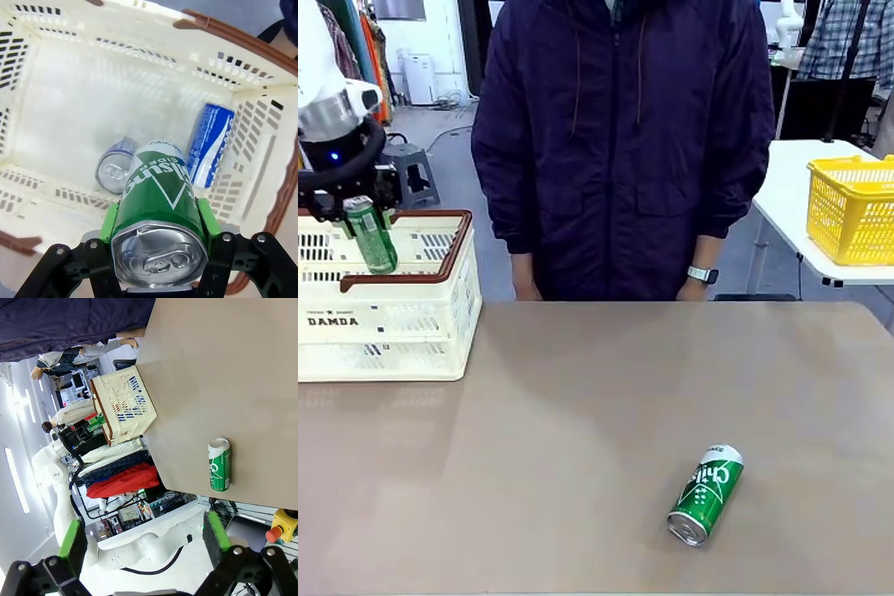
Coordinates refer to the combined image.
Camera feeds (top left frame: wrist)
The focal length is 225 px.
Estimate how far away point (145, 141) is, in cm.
37.6
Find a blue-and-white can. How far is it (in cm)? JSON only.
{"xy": [210, 146], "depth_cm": 33.3}
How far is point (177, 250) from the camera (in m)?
0.103
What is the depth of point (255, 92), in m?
0.296
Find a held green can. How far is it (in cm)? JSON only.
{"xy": [157, 199], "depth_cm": 11.9}
